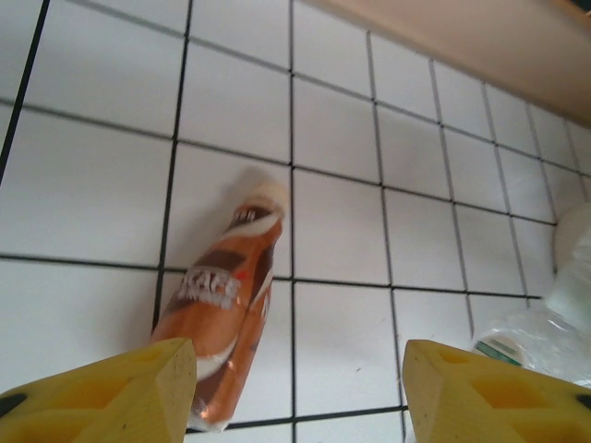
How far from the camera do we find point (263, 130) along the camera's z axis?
318mm

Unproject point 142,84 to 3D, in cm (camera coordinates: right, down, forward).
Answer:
(-11.6, -10.7, 27.9)

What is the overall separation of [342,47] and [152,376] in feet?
1.319

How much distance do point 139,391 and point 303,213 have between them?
0.252 metres

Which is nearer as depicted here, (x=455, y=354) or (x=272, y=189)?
(x=455, y=354)

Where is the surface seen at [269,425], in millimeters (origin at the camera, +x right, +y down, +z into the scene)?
(-17, 138, 249)

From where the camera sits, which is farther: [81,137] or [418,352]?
[81,137]

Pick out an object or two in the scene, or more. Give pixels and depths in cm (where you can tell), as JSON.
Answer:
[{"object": "clear bottle", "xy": [545, 337]}, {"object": "brown bottle", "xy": [223, 304], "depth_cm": 19.9}]

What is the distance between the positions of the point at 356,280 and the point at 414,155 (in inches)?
6.55

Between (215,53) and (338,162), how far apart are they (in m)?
0.147

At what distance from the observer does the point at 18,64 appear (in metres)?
0.243

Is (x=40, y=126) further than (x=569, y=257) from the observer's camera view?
No

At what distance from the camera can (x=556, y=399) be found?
0.062 metres

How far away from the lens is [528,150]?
51.2 centimetres

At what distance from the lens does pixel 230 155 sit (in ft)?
0.971

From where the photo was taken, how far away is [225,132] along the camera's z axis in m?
0.300

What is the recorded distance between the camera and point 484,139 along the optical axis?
1.540ft

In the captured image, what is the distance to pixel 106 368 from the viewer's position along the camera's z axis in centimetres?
7.4
